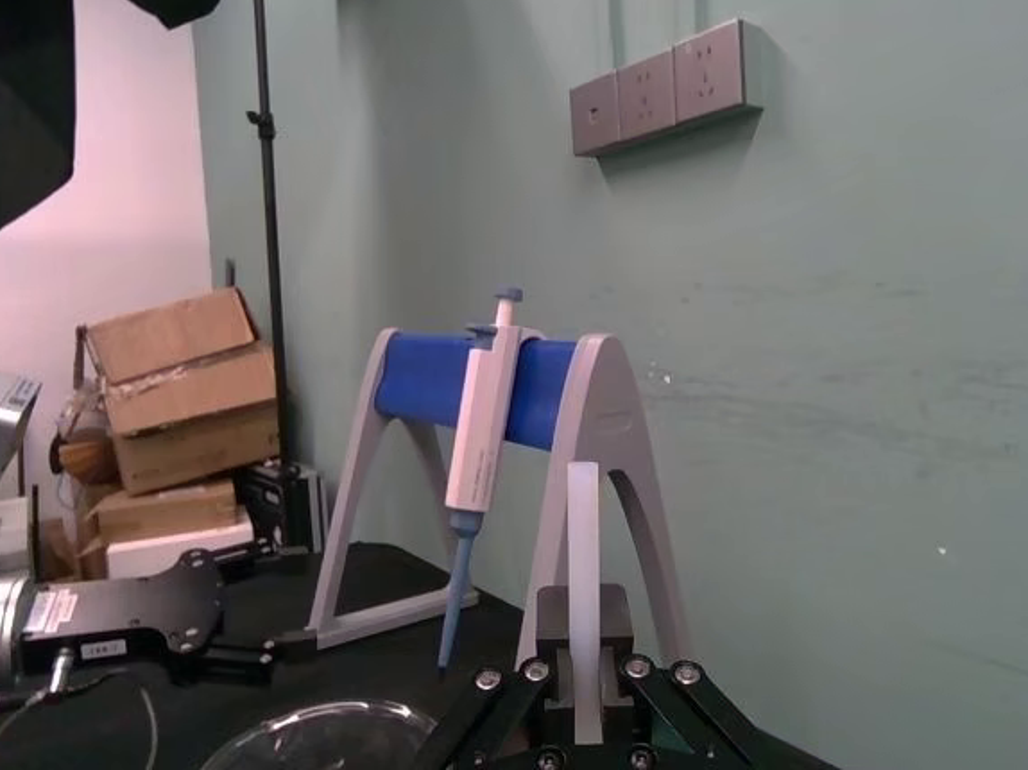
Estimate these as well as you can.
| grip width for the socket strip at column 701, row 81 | 9.0 centimeters |
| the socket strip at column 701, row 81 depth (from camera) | 74.1 centimeters |
